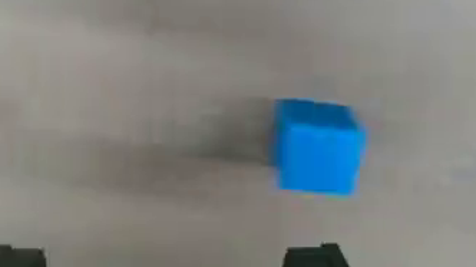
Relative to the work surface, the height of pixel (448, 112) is 0.0 centimeters.
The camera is 27.2 centimeters above the work surface.
